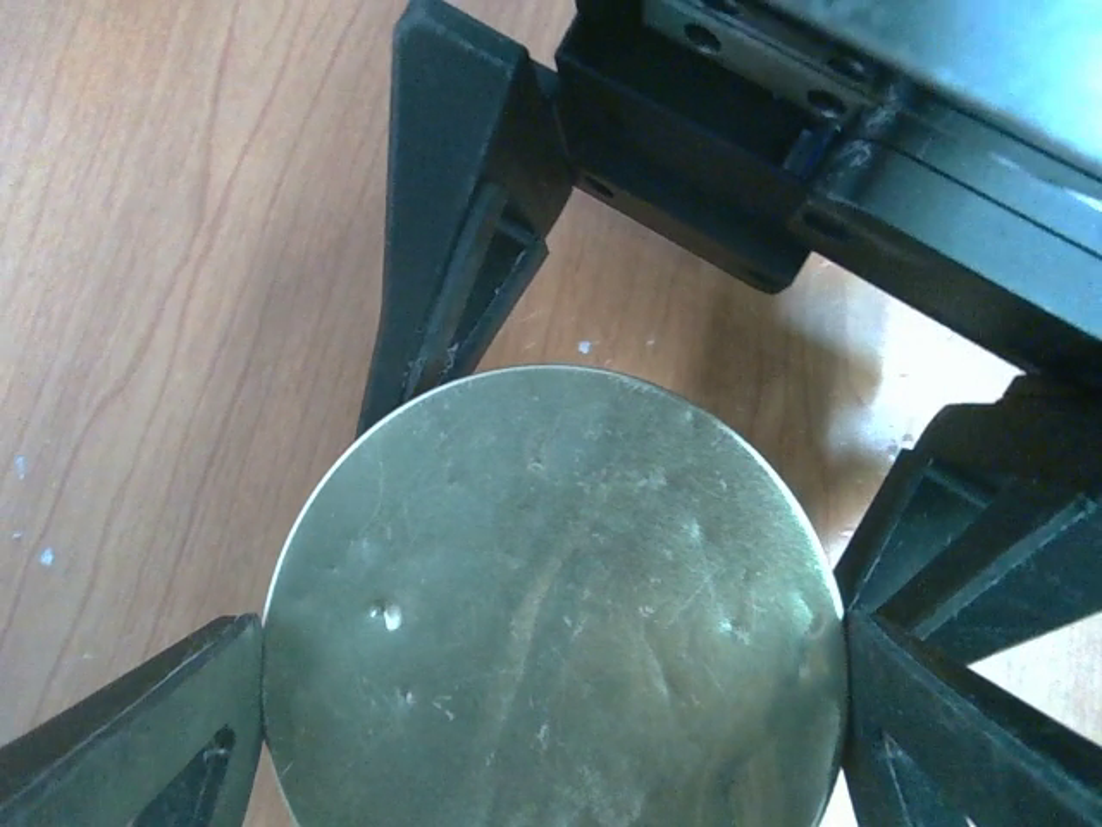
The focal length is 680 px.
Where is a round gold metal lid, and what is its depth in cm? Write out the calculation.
Position in the image: (557, 610)
Endpoints: (269, 596), (837, 596)
Apparent size = 837 - 269 = 568 px
Physical size: about 7.9 cm
Depth = focal length * physical size / apparent size = 680 * 7.9 / 568 = 9.5 cm
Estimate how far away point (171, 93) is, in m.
0.189
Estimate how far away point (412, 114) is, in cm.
9.4
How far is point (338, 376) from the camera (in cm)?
17.1
